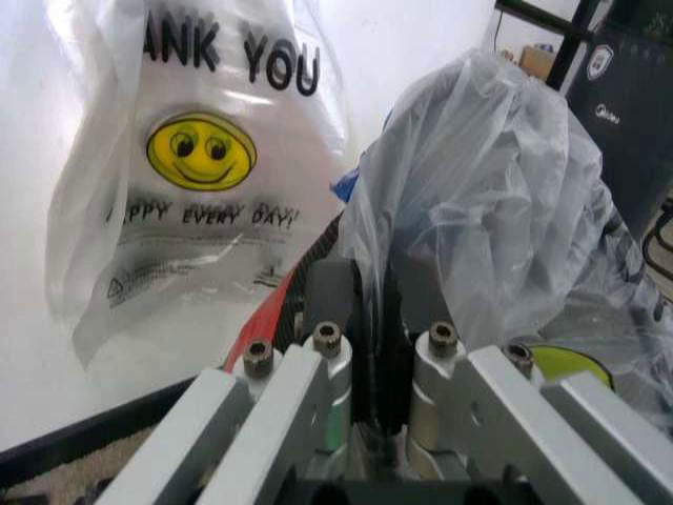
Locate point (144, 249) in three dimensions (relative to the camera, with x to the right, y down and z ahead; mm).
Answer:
(-222, -5, 397)

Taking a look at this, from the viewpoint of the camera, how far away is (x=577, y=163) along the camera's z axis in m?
0.18

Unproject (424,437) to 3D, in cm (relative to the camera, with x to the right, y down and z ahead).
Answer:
(2.4, 3.7, 9.2)

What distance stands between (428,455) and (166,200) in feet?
1.21

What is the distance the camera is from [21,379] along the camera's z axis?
395mm

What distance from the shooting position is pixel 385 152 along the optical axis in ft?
0.43

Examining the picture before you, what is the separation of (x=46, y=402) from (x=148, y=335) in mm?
128

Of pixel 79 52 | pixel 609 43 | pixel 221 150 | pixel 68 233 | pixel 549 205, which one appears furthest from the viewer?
pixel 609 43

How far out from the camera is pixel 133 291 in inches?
15.99

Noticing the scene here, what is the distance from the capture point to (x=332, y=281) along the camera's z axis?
0.366 ft

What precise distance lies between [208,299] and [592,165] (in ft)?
1.40

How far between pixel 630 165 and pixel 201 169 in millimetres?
702

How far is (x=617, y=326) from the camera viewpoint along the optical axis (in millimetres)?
199

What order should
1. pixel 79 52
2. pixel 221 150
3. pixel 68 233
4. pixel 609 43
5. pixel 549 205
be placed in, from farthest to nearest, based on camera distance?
1. pixel 609 43
2. pixel 221 150
3. pixel 68 233
4. pixel 79 52
5. pixel 549 205

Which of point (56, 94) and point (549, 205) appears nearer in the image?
point (549, 205)

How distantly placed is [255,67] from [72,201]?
190 mm

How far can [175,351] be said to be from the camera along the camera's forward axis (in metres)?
0.51

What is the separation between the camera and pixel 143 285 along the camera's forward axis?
0.41m

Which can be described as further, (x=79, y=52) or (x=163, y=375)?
(x=163, y=375)

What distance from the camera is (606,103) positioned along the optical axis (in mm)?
592

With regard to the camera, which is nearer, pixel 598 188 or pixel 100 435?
pixel 598 188

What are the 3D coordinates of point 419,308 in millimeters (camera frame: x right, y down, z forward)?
(25, 12, 101)

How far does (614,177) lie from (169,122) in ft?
2.37
